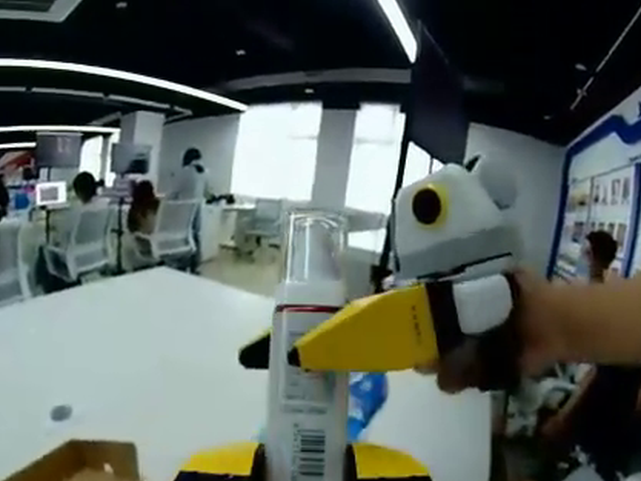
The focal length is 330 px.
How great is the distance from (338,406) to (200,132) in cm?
622.6

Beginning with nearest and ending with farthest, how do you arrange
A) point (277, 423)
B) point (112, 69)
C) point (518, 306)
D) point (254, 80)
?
point (277, 423) → point (518, 306) → point (112, 69) → point (254, 80)

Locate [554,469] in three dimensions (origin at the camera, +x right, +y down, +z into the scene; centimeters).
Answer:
(74.0, 64.9, 61.2)

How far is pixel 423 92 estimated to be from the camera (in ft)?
2.602

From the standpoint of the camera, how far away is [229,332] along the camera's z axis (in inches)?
28.48

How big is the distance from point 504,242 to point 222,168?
18.625ft

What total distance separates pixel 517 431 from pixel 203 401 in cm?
97.3

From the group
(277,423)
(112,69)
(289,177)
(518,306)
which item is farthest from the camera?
(289,177)

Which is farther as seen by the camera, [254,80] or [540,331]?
[254,80]

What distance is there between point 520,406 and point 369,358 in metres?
1.179

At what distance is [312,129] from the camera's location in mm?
4924

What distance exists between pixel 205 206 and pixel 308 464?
13.265ft

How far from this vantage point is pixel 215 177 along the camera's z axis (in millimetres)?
5430

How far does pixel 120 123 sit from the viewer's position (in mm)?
5121

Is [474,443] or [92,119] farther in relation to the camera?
[92,119]

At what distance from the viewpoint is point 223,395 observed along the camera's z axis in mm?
485

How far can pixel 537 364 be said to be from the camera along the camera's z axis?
17.5cm

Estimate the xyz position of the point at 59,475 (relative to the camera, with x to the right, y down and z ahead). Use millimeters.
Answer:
(-311, 260, 211)

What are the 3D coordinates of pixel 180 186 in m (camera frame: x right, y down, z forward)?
(-1.516, -0.633, 3.322)

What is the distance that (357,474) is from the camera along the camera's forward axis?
7.5 cm

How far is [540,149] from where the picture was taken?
11.535 feet

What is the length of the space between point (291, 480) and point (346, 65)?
4.130 m

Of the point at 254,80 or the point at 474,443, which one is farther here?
the point at 254,80
